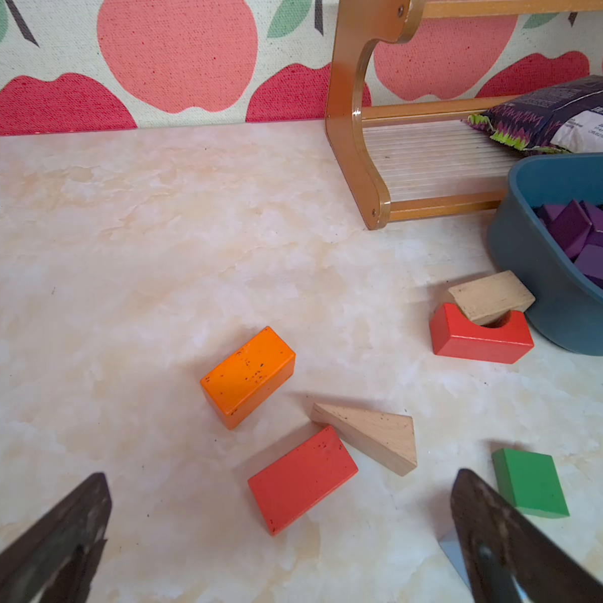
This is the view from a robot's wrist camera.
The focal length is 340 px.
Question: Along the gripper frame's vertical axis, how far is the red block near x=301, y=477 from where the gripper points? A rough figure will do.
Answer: 9 cm down

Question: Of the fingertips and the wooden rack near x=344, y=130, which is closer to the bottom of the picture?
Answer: The fingertips

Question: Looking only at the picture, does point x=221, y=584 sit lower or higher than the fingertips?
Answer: Lower

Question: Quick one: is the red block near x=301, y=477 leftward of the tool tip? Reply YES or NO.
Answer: NO

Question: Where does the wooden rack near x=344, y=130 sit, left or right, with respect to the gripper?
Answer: Right

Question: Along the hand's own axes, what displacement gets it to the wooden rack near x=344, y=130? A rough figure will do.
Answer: 7 cm right, 7 cm up, 34 cm forward

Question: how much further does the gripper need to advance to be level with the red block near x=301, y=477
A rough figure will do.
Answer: About 7 cm

